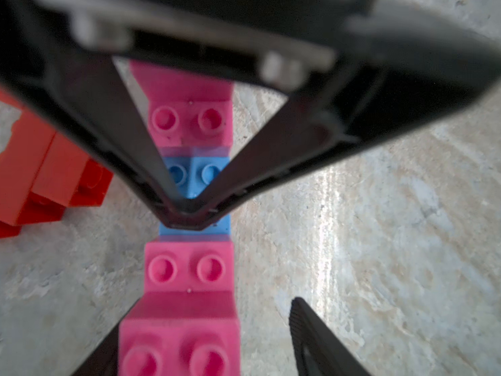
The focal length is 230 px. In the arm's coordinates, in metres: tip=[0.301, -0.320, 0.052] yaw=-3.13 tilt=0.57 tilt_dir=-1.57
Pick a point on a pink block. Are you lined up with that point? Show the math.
Pink block: pixel (180, 329)
Where the gripper would land: (221, 305)
Gap right in the image ≈ -0.011 m
Gap up in the image ≈ 0.010 m (as if seen from straight overhead; perspective puts the point's pixel below the landing spot)
Image right, in the arm's axes = (cos(yaw), sin(yaw)) = (cos(-3.13), sin(-3.13)) = (-1.000, -0.012)
Image up, in the arm's axes = (-sin(yaw), cos(yaw)) = (0.012, -1.000)
Move = gap right · image right + gap up · image up = -0.011 · (-1.000, -0.012) + 0.010 · (0.012, -1.000) = (0.011, -0.010) m
Goal = tip + move = (0.301, -0.320) + (0.011, -0.010) = (0.312, -0.330) m
Distance to move = √(0.011² + (-0.010)²) = 0.015 m
Lined up (within 0.02 m)? 0.015 < 0.02, so yes
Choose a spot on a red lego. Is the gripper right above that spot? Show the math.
Red lego: pixel (73, 180)
Where the gripper would land: (221, 305)
Gap right in the image ≈ -0.069 m
Gap up in the image ≈ 0.051 m
Image right, in the arm's axes = (cos(yaw), sin(yaw)) = (cos(-3.13), sin(-3.13)) = (-1.000, -0.012)
Image up, in the arm's axes = (-sin(yaw), cos(yaw)) = (0.012, -1.000)
Move = gap right · image right + gap up · image up = -0.069 · (-1.000, -0.012) + 0.051 · (0.012, -1.000) = (0.070, -0.050) m
Goal = tip + move = (0.301, -0.320) + (0.070, -0.050) = (0.371, -0.370) m
Distance to move = √(0.070² + (-0.050)²) = 0.086 m
Lined up (within 0.02 m)? 0.086 ≥ 0.02, so no
